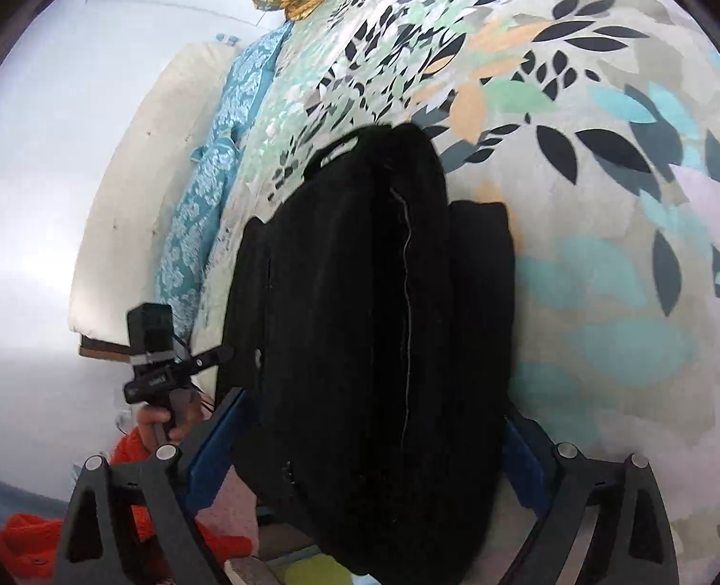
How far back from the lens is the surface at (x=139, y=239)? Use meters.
0.864
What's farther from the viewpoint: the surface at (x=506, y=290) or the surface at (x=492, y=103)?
surface at (x=492, y=103)
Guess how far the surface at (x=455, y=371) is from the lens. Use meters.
0.105
